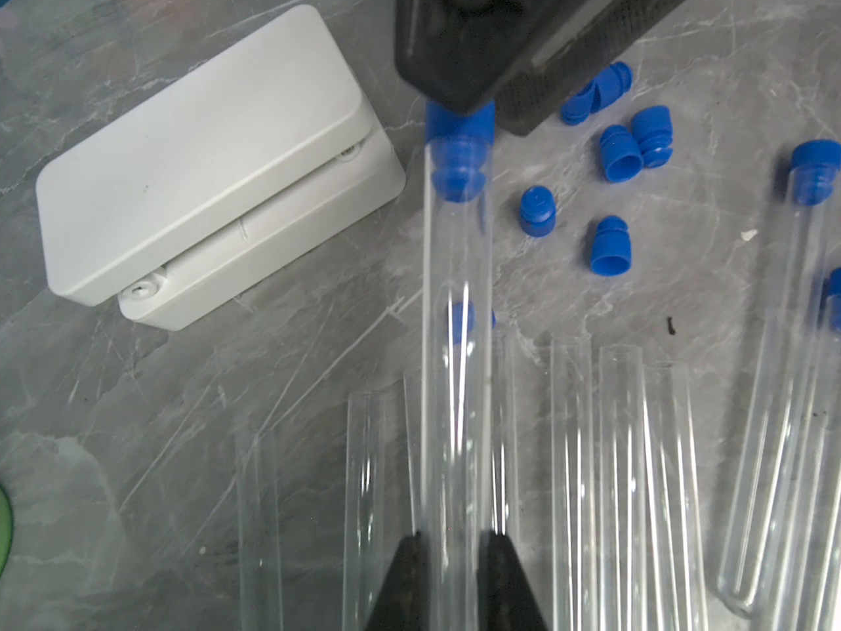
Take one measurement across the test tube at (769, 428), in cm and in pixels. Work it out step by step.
Physical span ≈ 16.1 cm
Endpoints: (741, 614), (813, 140)
Span in the image = √((813 − 741)² + (614 − 140)²) = 479 px
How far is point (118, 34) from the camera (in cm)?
29.2
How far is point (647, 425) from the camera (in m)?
0.165
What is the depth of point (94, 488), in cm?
20.5
